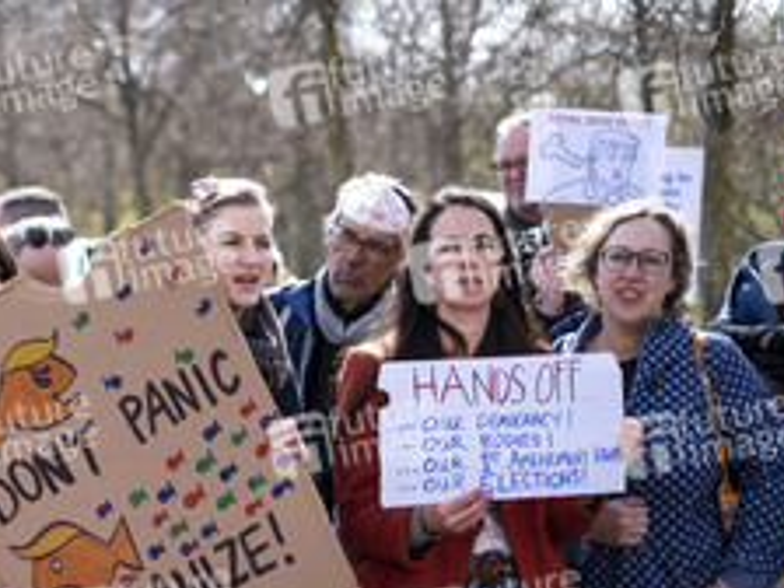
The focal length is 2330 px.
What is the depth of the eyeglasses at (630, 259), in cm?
461.6
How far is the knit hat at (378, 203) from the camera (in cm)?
502.0
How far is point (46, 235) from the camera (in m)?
5.697
